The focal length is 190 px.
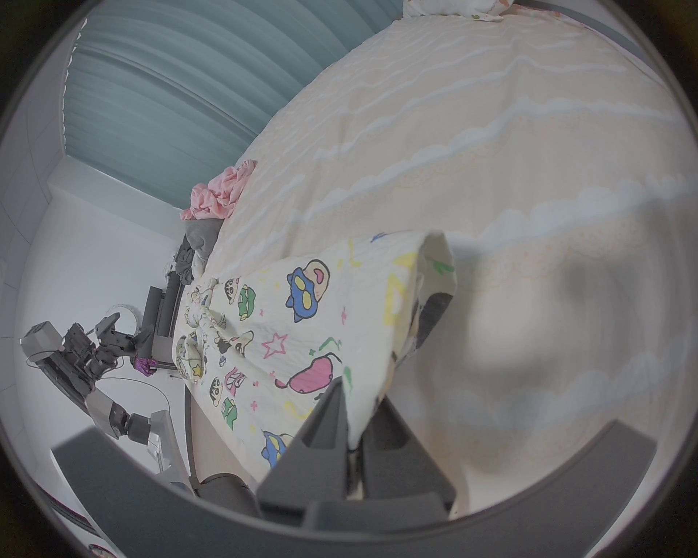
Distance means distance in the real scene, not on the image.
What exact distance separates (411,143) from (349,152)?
7.2cm

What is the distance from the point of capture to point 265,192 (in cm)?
30.9

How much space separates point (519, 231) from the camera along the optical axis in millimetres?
65

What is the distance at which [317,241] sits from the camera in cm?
15.8

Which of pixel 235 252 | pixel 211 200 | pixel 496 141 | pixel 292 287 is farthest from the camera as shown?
pixel 211 200

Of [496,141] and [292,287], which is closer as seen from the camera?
[496,141]

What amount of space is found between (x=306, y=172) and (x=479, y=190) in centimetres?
20.4

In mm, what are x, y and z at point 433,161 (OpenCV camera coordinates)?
(56, -77, 105)

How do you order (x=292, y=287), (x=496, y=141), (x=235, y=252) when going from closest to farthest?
(x=496, y=141), (x=292, y=287), (x=235, y=252)

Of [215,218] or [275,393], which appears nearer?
[275,393]

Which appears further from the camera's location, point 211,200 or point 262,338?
point 211,200

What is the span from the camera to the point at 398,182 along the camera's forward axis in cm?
11.9

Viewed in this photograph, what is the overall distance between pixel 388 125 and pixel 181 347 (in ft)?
1.65

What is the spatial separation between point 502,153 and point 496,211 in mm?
42

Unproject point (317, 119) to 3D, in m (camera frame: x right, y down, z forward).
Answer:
(-0.059, -0.300, 0.285)

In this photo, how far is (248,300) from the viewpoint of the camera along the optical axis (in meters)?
0.20

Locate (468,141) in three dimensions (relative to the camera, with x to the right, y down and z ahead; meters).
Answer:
(0.077, -0.089, 0.091)

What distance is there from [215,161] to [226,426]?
7.061 ft

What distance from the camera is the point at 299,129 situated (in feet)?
1.11

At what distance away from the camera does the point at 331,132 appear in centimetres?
21.7

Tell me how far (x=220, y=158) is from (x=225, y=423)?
2104mm

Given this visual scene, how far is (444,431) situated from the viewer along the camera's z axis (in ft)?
0.20

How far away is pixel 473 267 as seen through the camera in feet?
0.25
